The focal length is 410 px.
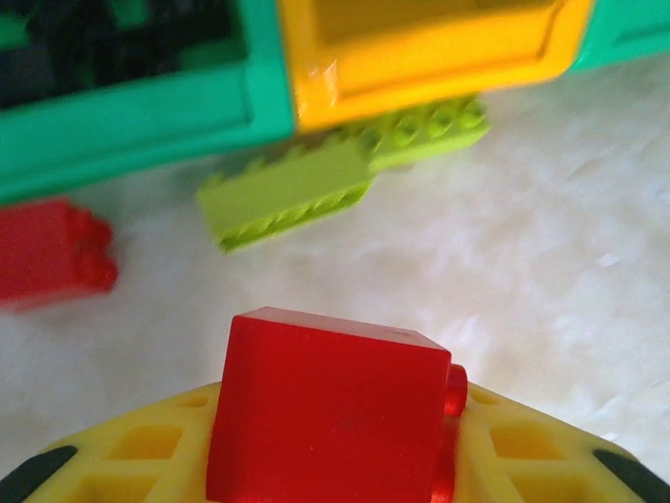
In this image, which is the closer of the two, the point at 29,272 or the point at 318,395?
the point at 318,395

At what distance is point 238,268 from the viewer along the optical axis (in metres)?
0.175

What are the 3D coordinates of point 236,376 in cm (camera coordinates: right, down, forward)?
(-1.5, 2.0, 6.9)

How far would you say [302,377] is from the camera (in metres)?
0.068

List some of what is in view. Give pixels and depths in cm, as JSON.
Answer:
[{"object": "red lego", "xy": [327, 420], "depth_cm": 6.7}]

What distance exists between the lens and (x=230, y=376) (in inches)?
2.73

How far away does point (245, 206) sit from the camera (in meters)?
0.147

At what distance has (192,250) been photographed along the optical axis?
17.3 centimetres

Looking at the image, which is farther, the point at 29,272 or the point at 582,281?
the point at 582,281

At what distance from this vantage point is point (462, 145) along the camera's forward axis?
0.190m

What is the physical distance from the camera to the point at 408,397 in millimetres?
67

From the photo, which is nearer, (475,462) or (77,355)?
(475,462)

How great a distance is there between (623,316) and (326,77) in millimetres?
175

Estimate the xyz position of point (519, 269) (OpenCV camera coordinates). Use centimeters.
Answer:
(8.9, 0.7, 19.1)

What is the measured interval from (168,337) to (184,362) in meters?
0.012

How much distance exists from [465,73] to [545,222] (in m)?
0.084

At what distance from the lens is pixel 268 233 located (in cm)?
17.5

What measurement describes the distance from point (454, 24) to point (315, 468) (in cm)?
15.4
